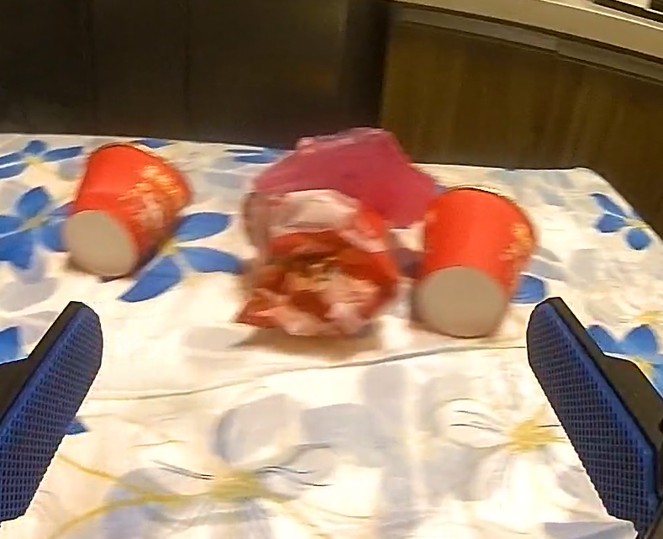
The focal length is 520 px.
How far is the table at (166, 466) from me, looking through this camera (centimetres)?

21.0 centimetres

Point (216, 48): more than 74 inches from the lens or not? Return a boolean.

False

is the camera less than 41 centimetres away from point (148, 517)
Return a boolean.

True

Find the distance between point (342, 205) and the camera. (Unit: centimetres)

26.7 centimetres

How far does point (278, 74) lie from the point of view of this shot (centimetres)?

88.6 centimetres

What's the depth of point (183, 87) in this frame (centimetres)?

100.6 centimetres

